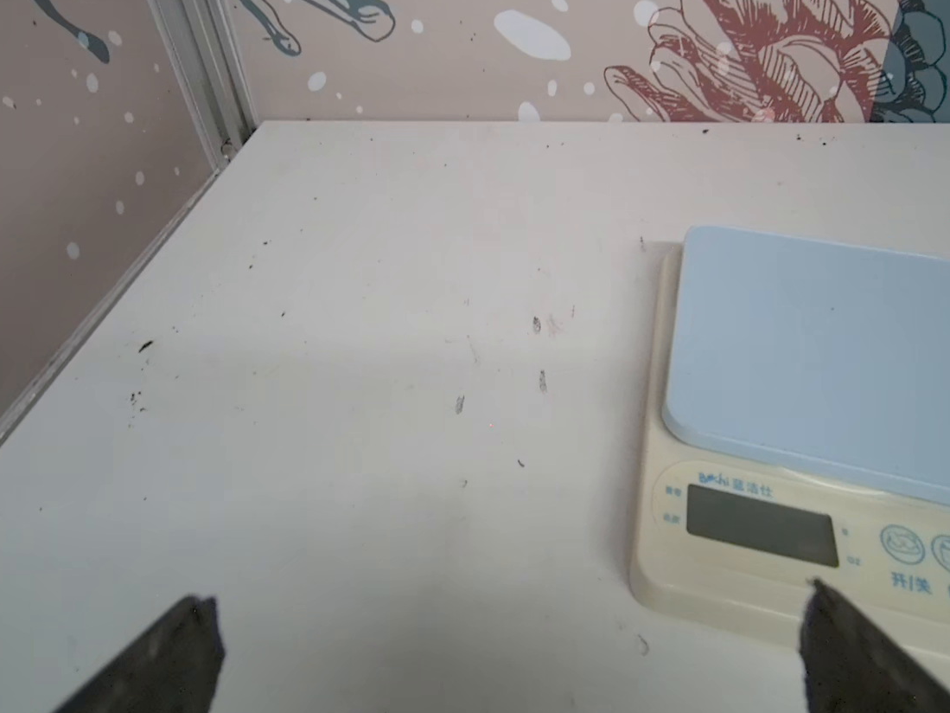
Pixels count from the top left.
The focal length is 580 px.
From the fingertips, how far forward (along the gripper axis) is the scale at (843, 449)? Answer in a sentence.
The scale at (843, 449) is 4.0 inches ahead.
To grab the scale at (843, 449), do I steer left or right? Answer in a sentence.
I'm going with right.
